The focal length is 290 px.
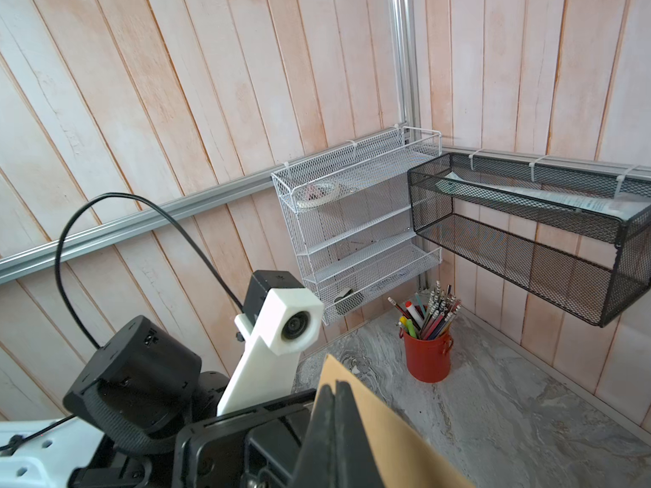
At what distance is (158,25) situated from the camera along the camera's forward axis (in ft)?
1.525

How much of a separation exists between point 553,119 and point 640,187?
0.532ft

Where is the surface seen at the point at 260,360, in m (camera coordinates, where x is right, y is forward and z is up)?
(-0.039, 0.173, -0.065)

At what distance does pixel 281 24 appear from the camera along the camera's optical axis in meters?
0.532

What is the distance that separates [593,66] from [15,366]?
1.014 meters

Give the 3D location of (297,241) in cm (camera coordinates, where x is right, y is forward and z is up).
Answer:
(-6.1, 62.6, 0.6)

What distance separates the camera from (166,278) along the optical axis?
58.3 centimetres

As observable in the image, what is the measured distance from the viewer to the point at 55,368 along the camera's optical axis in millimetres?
555

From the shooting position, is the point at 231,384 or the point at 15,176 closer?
the point at 231,384

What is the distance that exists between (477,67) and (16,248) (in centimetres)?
83.2

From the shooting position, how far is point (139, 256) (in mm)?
552

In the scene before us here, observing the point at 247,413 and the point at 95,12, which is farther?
the point at 95,12

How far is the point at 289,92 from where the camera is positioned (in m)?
0.572

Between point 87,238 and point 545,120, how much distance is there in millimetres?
765

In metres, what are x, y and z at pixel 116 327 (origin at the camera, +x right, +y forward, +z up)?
(-0.405, 0.574, -0.151)

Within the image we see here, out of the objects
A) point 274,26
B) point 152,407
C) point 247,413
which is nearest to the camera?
point 247,413

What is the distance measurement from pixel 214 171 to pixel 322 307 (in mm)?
476

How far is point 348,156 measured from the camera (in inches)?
23.70

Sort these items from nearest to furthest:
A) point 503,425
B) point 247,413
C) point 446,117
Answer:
1. point 247,413
2. point 503,425
3. point 446,117

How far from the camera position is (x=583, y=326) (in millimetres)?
495

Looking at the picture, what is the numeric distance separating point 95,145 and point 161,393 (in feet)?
1.483

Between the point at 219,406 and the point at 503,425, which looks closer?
the point at 219,406

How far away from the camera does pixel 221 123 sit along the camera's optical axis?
0.542 meters
